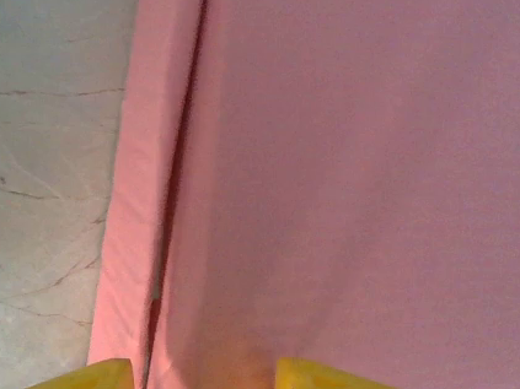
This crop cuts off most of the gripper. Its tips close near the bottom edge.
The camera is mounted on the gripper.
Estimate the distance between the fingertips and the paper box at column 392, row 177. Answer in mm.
About 88 millimetres
